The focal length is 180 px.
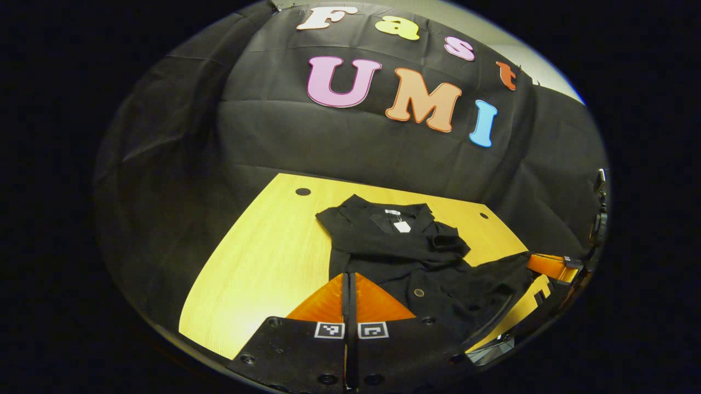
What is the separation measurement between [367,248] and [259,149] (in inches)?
26.39

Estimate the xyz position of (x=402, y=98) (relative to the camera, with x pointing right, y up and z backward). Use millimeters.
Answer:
(214, 463, -575)

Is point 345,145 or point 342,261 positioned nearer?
point 342,261

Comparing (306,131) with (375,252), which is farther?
(306,131)

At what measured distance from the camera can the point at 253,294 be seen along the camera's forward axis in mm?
211

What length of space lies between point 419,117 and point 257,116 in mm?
696

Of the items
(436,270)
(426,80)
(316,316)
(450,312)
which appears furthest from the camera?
(426,80)

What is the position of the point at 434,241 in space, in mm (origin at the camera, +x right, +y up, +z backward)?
(184, -105, -338)

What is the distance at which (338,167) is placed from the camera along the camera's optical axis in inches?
29.22

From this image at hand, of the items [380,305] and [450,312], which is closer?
[380,305]

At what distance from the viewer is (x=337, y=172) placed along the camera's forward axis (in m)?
0.755

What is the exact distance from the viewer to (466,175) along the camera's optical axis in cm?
74.9

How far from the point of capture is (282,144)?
674 millimetres

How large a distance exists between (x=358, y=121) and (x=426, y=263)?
2.015 ft

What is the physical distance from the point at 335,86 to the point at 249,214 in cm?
62.1

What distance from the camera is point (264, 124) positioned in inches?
24.38

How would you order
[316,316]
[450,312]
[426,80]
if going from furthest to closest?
1. [426,80]
2. [450,312]
3. [316,316]

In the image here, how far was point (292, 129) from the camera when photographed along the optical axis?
64.5 cm

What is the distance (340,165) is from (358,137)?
159 mm

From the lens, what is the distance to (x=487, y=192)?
2.615 ft

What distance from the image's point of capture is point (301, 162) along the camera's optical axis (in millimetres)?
721

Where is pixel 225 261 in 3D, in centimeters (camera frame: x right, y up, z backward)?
(-23.9, -13.7, -24.8)

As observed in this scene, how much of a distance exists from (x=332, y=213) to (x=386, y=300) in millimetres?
332
